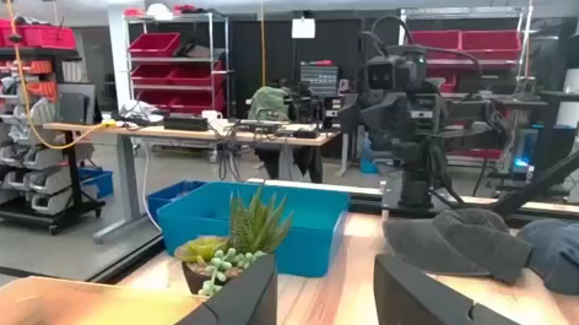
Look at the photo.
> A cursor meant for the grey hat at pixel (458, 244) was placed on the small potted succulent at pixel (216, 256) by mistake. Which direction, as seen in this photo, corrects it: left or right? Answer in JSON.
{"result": "right"}
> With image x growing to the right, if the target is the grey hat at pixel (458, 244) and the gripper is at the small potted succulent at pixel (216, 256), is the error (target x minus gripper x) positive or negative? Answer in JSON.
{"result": "positive"}
